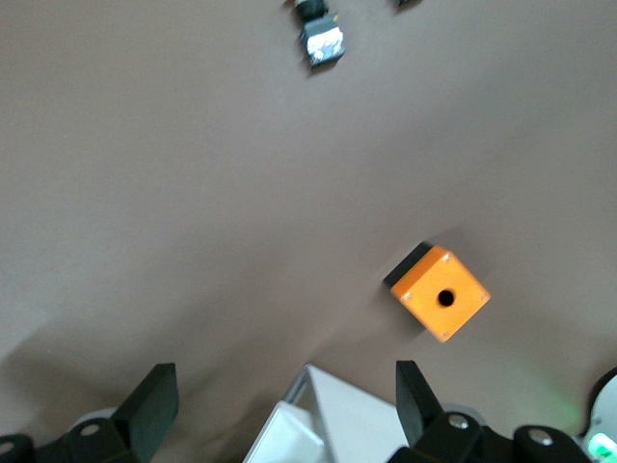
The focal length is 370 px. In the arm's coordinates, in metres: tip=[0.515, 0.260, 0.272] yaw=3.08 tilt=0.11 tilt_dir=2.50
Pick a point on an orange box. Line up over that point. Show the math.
Orange box: pixel (441, 292)
Where the gripper would land: (277, 243)
Gap right in the image ≈ 0.178 m
Gap up in the image ≈ -0.051 m
Image right, in the arm's axes = (cos(yaw), sin(yaw)) = (cos(3.08), sin(3.08)) = (-0.998, 0.062)
Image up, in the arm's axes = (-sin(yaw), cos(yaw)) = (-0.062, -0.998)
Move = gap right · image right + gap up · image up = 0.178 · (-0.998, 0.062) + (-0.051) · (-0.062, -0.998) = (-0.174, 0.062) m
Goal = tip + move = (0.515, 0.260) + (-0.174, 0.062) = (0.341, 0.322) m
Distance to move = √((-0.174)² + 0.062²) = 0.185 m
Lined up before moving (within 0.02 m)? 0.185 ≥ 0.02, so no
